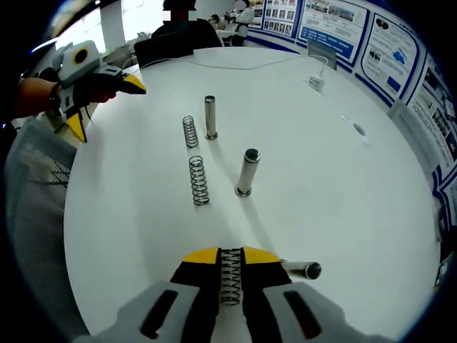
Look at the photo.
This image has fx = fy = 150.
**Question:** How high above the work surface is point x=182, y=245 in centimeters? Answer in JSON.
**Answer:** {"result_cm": 0.0}

